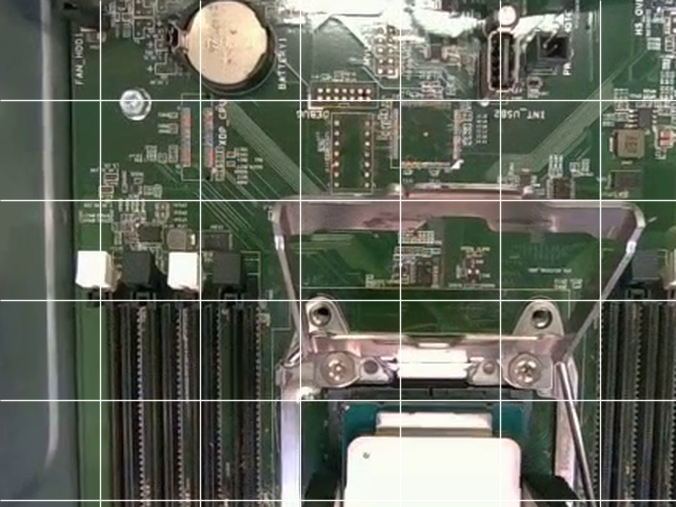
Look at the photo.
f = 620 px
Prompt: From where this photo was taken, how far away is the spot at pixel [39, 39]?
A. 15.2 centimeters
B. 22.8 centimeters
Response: A

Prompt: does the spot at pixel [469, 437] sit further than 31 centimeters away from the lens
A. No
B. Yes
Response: A

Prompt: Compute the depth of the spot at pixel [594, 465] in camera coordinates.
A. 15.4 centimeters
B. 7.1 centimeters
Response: A

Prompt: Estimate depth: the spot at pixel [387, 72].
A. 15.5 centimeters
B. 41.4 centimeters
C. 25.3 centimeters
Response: A

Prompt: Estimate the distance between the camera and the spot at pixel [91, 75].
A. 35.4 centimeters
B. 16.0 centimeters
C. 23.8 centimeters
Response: B

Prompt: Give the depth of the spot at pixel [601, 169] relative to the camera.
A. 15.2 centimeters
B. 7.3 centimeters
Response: A

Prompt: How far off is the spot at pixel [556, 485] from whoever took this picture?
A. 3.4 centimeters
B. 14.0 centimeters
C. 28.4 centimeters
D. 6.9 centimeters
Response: B

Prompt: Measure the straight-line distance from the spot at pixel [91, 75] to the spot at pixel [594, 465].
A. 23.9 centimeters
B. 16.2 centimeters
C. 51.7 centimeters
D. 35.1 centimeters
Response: B

